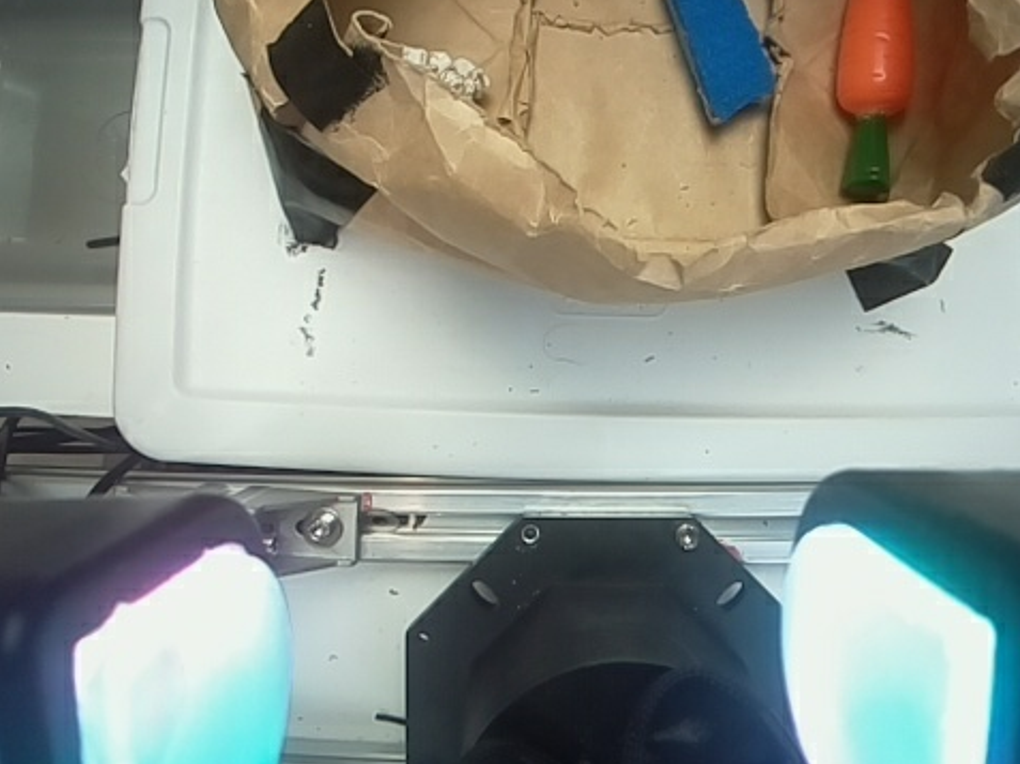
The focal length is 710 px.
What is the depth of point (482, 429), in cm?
28.5
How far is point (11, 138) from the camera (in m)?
0.320
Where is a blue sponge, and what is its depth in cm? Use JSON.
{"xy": [719, 31], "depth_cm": 28.3}
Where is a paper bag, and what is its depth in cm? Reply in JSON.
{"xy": [503, 197], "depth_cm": 17.3}
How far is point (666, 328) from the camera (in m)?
0.286
